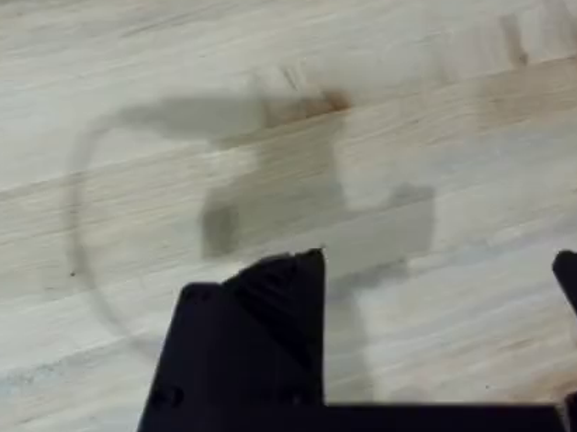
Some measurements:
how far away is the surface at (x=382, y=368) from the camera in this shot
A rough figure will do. 46 centimeters.
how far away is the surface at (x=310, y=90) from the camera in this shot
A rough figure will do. 42 centimeters.
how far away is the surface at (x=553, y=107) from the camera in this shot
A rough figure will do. 45 centimeters.
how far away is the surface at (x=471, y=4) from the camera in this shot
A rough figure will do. 43 centimeters.
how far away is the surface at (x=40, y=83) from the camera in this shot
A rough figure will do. 40 centimeters.
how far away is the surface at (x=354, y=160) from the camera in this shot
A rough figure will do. 43 centimeters.
